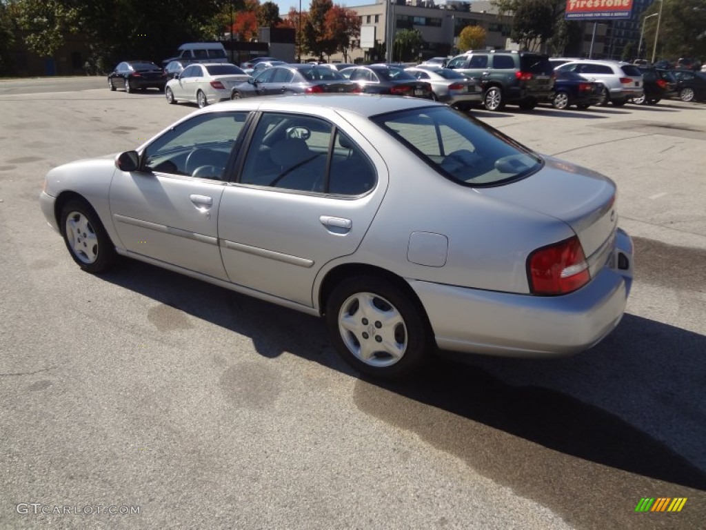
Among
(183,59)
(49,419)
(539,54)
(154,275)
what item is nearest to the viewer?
(49,419)

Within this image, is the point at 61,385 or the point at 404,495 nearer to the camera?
the point at 404,495

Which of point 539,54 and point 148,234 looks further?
point 539,54

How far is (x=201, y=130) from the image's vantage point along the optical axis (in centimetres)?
448

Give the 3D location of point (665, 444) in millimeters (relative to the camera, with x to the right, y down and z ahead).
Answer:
(1541, 882, 2713)

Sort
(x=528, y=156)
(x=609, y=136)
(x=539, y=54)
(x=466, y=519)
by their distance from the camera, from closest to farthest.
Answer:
(x=466, y=519) < (x=528, y=156) < (x=609, y=136) < (x=539, y=54)

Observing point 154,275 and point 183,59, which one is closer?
point 154,275

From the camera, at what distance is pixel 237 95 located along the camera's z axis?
679 inches

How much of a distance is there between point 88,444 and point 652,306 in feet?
13.0

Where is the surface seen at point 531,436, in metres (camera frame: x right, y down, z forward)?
(0.91, 0.87, 2.79)

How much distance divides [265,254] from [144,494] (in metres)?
1.53

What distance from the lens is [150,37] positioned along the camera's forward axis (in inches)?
1646

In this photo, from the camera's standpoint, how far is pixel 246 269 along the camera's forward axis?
11.9ft

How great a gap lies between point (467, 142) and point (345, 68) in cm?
2025

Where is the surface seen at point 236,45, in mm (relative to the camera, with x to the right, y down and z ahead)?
(-10000, -18843, 47375)

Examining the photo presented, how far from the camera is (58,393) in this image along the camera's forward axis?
3.17 metres

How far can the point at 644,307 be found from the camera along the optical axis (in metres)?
4.21

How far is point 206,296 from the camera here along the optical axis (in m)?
4.50

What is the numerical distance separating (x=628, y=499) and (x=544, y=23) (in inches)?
3172

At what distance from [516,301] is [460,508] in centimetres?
97

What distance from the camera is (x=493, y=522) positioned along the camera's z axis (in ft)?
7.47

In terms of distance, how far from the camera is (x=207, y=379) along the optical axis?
3309mm

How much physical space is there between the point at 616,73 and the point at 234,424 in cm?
2218
